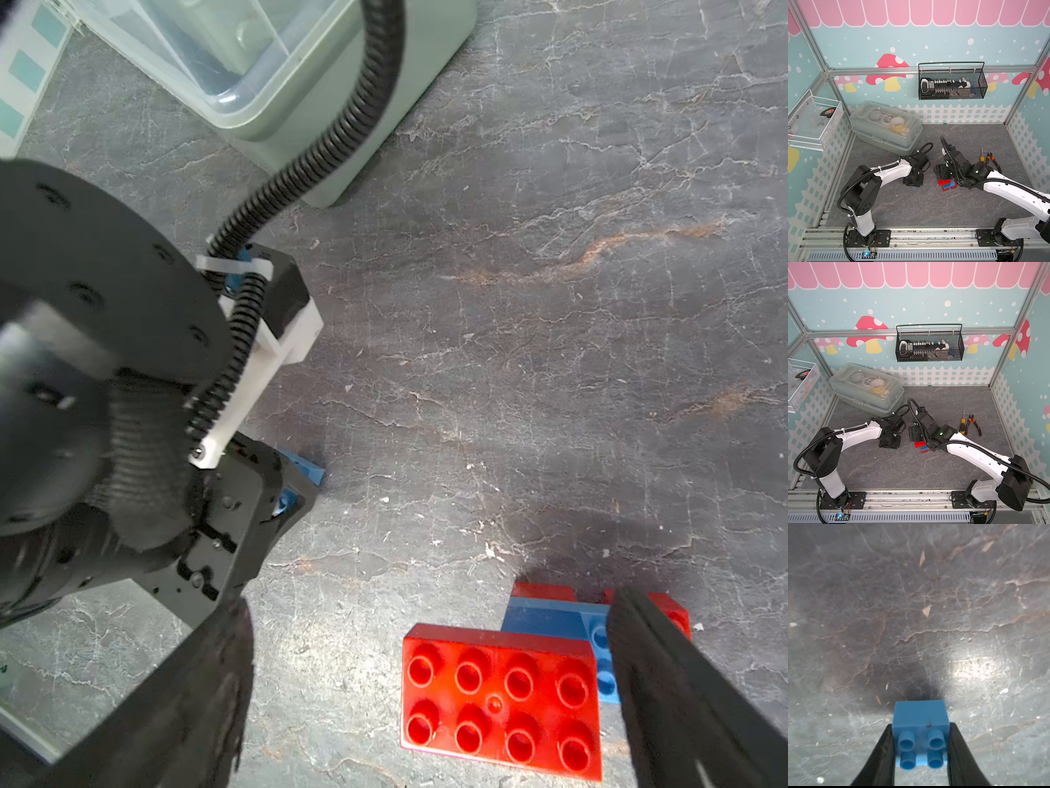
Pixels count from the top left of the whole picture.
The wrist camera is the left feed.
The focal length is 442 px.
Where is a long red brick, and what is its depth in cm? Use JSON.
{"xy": [502, 697], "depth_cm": 14.4}
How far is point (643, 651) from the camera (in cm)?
7.8
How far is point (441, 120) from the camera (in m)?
0.34
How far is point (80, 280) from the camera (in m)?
0.09
